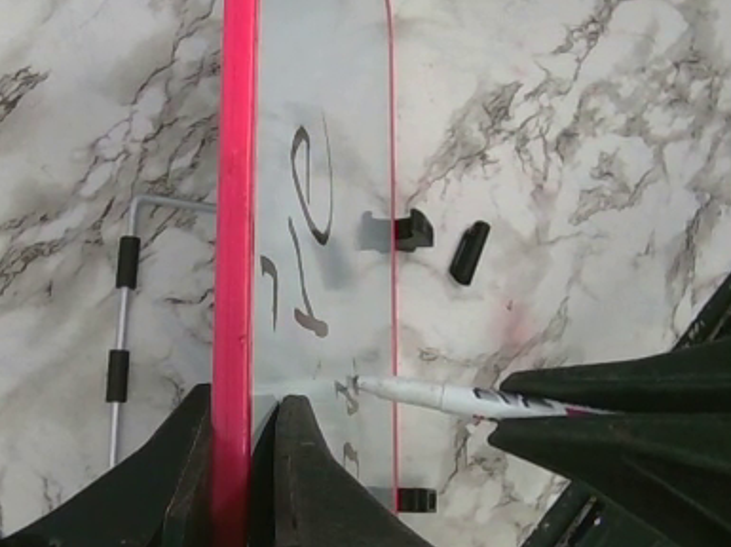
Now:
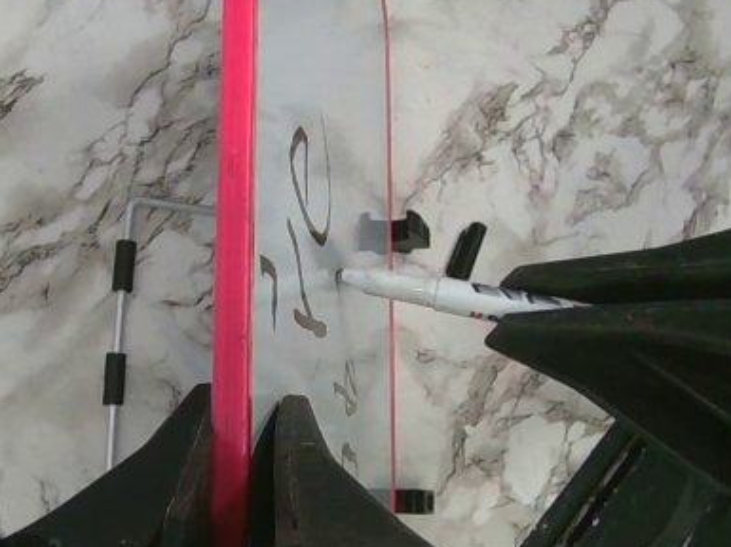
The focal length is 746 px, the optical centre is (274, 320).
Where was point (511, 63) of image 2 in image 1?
[515, 62]
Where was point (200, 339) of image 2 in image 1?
[203, 336]
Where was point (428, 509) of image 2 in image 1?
[430, 508]
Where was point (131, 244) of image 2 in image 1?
[135, 240]
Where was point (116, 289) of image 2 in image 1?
[120, 286]
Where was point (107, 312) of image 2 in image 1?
[110, 309]
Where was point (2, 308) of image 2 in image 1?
[6, 305]
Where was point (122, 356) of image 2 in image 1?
[125, 353]
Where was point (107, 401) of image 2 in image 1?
[110, 398]
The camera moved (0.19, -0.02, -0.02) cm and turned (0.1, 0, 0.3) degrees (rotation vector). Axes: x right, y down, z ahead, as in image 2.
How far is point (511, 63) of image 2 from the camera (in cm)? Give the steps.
In image 1: (515, 62)
Lens distortion: small
With the camera's turn undone = (515, 62) rotated by (-0.1, 0, -0.3) degrees = (514, 62)
Disparity in x = 514 - 511 = 3 px, too small to triangulate
Depth: about 50.0 cm
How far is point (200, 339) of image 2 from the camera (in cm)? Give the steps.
In image 1: (203, 336)
Lens distortion: small
With the camera's turn undone = (203, 336) rotated by (-0.1, 0, -0.3) degrees = (203, 338)
Disparity in x = 203 - 200 = 3 px, too small to triangulate
Depth: about 39.0 cm
